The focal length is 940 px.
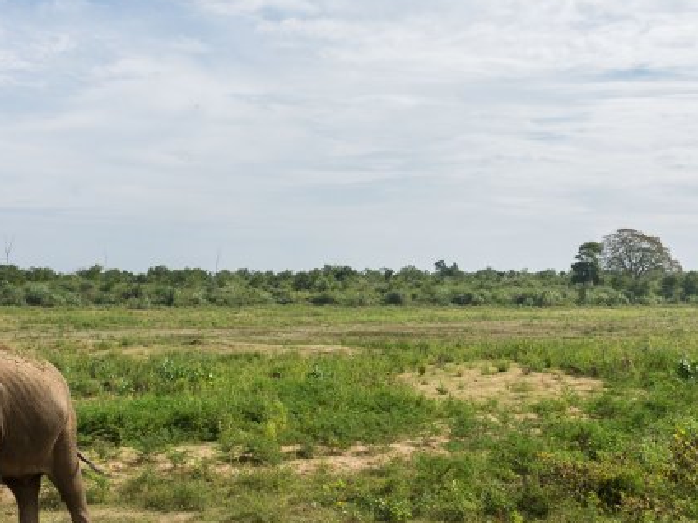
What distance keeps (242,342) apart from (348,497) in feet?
74.7

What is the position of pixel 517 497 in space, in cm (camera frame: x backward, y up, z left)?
(-1203, -300, -214)

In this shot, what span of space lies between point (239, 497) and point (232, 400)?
5.35m

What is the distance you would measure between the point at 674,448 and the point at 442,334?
26.2 meters

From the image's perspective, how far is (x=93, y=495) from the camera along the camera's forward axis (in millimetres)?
12936

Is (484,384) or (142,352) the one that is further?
(142,352)

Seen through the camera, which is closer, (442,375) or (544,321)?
(442,375)

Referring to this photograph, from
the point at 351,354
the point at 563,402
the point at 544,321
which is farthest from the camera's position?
the point at 544,321

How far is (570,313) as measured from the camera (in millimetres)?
58064

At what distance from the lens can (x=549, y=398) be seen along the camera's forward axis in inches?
805

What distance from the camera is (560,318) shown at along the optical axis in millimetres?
52597

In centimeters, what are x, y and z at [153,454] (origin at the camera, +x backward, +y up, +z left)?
(-1507, -310, 313)

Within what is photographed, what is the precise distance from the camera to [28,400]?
9.88m

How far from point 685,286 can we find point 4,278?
172 feet

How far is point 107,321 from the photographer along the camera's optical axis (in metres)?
44.5

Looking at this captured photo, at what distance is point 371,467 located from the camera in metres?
14.4

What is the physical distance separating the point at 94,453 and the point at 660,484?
28.0ft

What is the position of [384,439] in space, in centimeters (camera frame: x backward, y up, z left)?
(-1638, -311, -61)

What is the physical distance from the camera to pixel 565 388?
2162cm

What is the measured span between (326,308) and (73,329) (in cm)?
2060

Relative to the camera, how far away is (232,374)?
22.8 metres

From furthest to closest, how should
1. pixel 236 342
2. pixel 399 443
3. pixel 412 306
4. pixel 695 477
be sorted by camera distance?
pixel 412 306, pixel 236 342, pixel 399 443, pixel 695 477

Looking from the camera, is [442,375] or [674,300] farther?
[674,300]
